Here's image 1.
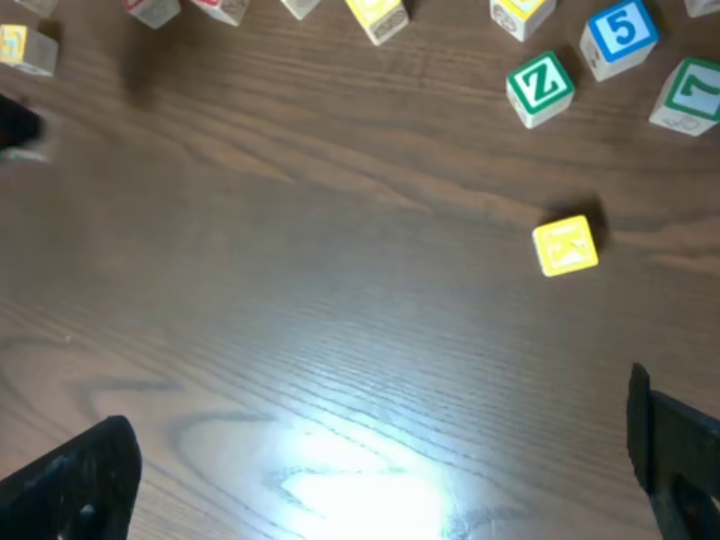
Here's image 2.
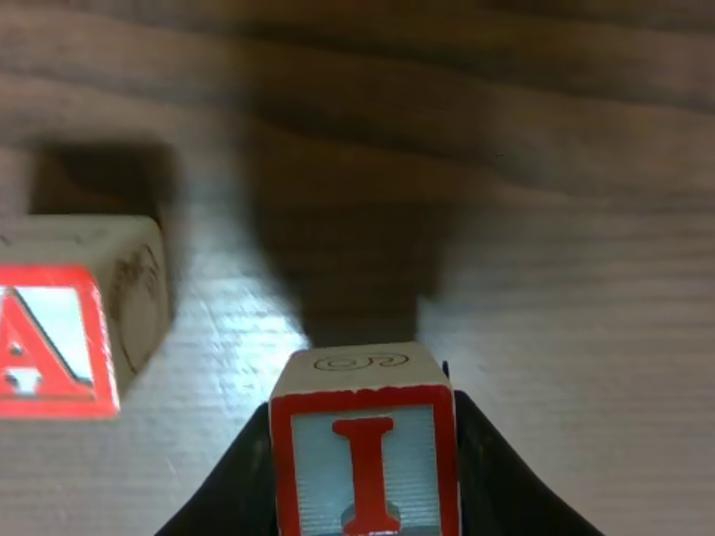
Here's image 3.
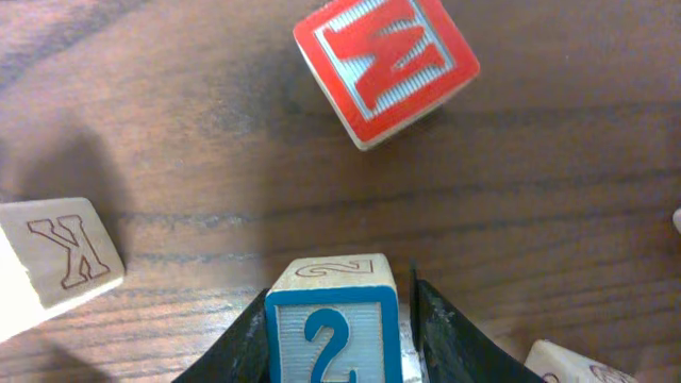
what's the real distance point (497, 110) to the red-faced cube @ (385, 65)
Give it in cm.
4.8 cm

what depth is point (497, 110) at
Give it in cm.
10.4 cm

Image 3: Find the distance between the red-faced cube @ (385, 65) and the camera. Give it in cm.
7.5 cm

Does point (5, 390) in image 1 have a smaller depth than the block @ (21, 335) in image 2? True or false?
false

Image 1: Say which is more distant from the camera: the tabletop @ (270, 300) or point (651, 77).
the tabletop @ (270, 300)

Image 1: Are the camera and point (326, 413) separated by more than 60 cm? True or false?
false

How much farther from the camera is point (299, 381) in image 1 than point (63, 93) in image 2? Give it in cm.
27.2 cm

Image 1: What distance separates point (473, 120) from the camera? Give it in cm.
32.8 cm

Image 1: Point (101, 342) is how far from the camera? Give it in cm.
42.2 cm

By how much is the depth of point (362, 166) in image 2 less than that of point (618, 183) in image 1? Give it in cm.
19.8 cm

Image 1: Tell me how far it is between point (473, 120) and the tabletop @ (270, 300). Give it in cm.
19.7 cm

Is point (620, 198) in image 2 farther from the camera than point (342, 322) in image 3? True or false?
true

